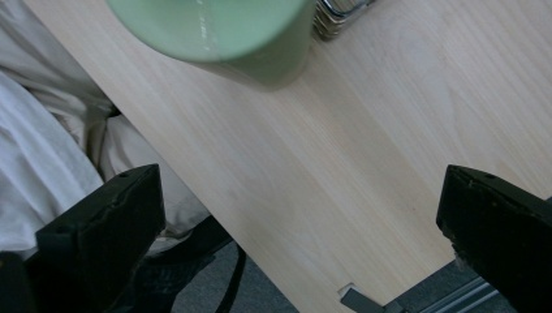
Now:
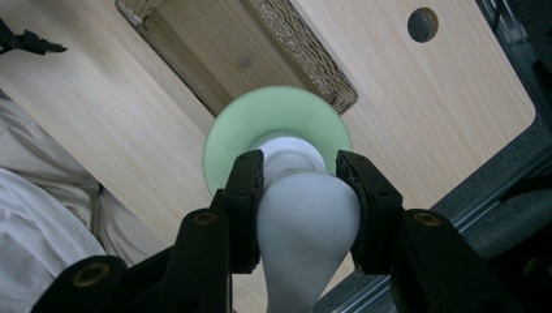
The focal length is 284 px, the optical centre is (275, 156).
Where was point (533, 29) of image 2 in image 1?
out of view
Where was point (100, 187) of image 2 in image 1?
[115, 111]
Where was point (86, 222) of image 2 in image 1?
[78, 138]
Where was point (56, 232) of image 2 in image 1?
[37, 147]
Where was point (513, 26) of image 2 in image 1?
out of view
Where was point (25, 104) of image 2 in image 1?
out of view
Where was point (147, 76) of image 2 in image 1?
out of view
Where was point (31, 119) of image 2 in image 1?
out of view
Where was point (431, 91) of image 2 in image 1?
out of view
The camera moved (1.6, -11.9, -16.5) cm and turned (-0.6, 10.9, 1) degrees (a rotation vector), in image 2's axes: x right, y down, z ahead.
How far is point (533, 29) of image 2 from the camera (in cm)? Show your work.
Same point in image 1: out of view, so can't triangulate
Estimated depth ≈ 108.0 cm
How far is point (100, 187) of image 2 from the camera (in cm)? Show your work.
Same point in image 1: (115, 111)
Lens distortion: small
With the camera's turn undone = (115, 111) rotated by (0.6, -10.9, -1) degrees = (33, 105)
Shift in y = 105 - 187 = -82 px
Pixels from centre = 105 - 156 = -51 px
Depth = (focal length · move down - pixels from centre · move ahead) / shift = (284 · (-11.9) - (-51) · (-16.5)) / (-82) = (-3379.6 - 841.5) / (-82) = -4221.1 / (-82) = 51.5 cm
